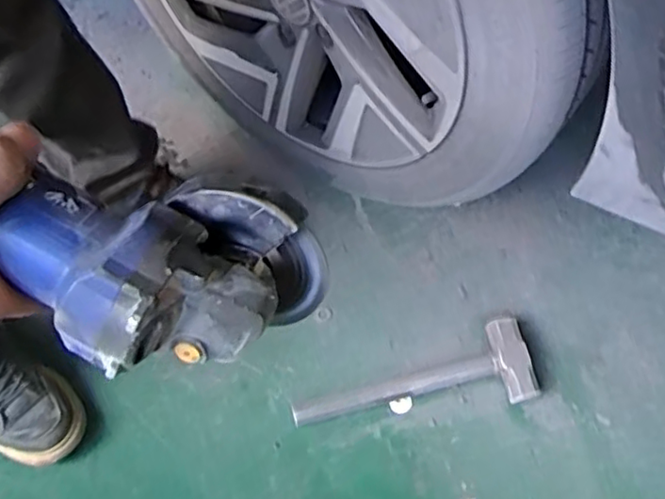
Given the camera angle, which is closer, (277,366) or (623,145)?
(623,145)

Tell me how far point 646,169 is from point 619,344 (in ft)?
1.285

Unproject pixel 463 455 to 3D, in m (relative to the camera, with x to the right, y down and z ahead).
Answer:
(0.167, 0.261, 0.818)

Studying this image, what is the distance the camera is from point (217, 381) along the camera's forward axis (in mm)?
845

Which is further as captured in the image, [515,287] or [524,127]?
[515,287]

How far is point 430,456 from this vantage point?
0.816 meters

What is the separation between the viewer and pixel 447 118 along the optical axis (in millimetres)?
701

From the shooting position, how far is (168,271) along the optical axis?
0.298m

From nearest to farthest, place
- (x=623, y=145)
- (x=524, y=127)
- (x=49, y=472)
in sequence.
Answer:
1. (x=623, y=145)
2. (x=524, y=127)
3. (x=49, y=472)

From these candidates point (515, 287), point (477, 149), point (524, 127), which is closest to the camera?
point (524, 127)

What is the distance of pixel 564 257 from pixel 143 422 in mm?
635

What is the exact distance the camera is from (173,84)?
3.498ft

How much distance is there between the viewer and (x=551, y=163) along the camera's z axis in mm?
1011

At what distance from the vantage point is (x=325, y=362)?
867 mm

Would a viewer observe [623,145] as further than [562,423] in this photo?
No

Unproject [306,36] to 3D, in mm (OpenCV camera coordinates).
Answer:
(-31, -252, 762)

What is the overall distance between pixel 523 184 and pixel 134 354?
0.817m

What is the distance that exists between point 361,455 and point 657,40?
22.61 inches

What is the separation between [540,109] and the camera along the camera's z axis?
610mm

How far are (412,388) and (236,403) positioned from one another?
9.00 inches

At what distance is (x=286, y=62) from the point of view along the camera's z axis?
0.816 metres

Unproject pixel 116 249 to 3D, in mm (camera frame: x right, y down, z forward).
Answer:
(-99, 0, 295)

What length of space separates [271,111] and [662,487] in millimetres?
704
